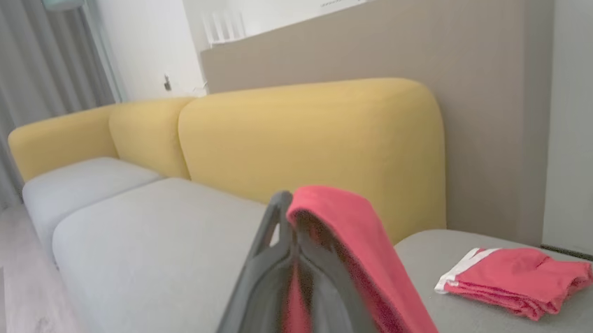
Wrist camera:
depth to the spot at x=208, y=62: 1.83 m
farther-by the spot at x=180, y=193 vs the spot at x=135, y=304: 0.61 m
the spot at x=532, y=165 / the spot at x=204, y=45 distance: 1.67 m
the spot at x=135, y=304 to the spot at x=208, y=62 dist: 1.42 m
depth to the spot at x=532, y=165: 0.91 m
viewer distance to the spot at x=204, y=45: 1.91 m
front-most of the spot at x=233, y=151, the spot at x=352, y=147: the spot at x=352, y=147
